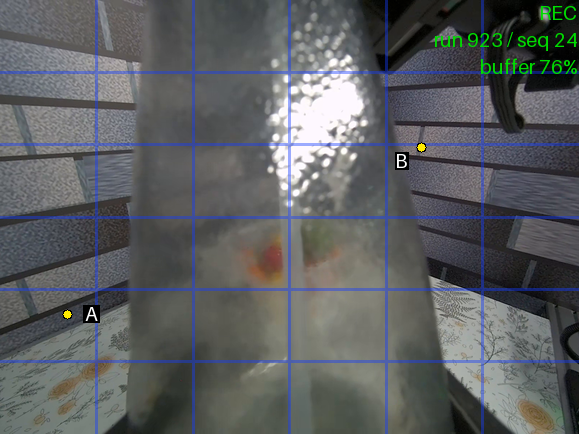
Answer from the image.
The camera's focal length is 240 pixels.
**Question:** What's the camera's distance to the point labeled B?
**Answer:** 64.4 cm

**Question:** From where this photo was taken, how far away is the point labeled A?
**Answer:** 51.5 cm

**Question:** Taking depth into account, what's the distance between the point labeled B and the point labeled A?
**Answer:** 89.0 cm

